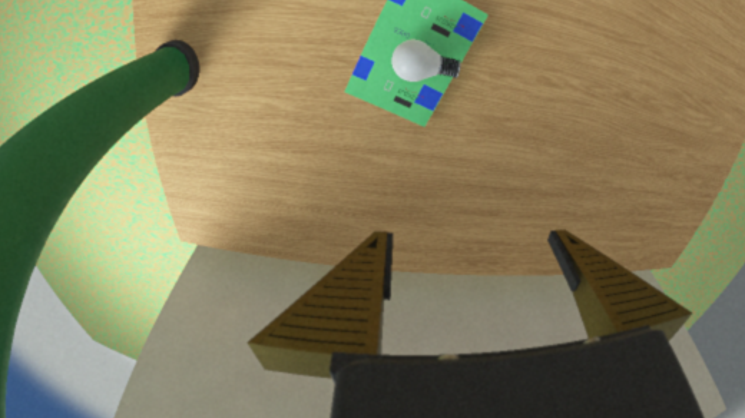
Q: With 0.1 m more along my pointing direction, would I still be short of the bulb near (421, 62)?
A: Yep
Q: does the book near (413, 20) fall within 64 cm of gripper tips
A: Yep
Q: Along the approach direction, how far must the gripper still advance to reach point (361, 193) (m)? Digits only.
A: 0.365
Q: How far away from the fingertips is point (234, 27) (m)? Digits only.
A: 0.448
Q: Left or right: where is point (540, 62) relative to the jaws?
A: right
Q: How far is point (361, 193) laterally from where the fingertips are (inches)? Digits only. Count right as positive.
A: -3.9
